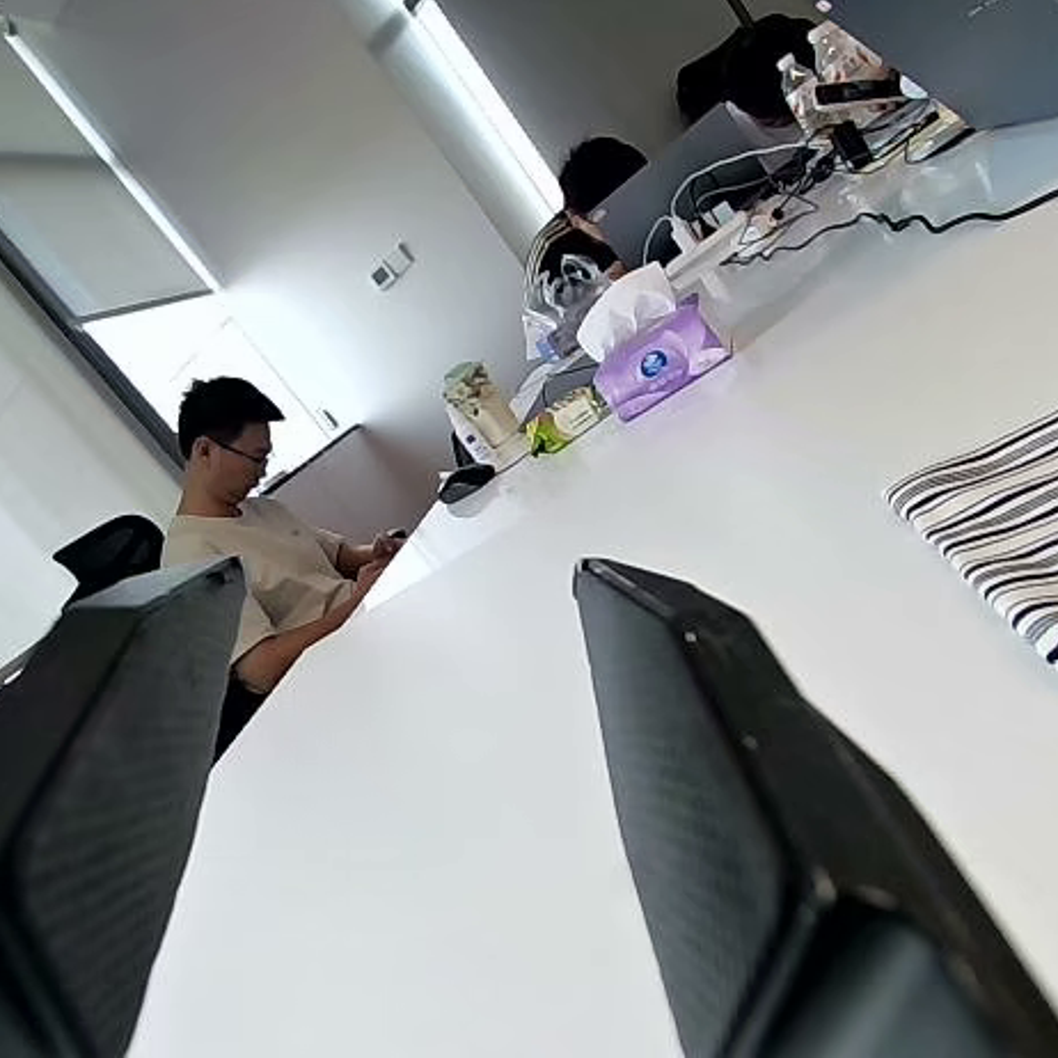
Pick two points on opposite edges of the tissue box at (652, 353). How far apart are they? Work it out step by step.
Actual span ≈ 7.1 cm
Endpoints: (639, 333), (677, 390)
Span in the image = √((677 − 639)² + (390 − 333)²) = 69 px
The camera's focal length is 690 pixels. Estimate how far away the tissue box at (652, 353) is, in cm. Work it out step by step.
Distance from the camera = focal length × actual span ÷ span in the image = 690 × 7.1 ÷ 69 = 71.0 cm
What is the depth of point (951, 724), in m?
0.204
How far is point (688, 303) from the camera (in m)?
0.694
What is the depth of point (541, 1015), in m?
0.218
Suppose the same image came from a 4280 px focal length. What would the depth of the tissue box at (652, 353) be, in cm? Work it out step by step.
Distance from the camera = focal length × actual span ÷ span in the image = 4280 × 7.1 ÷ 69 = 440.4 cm
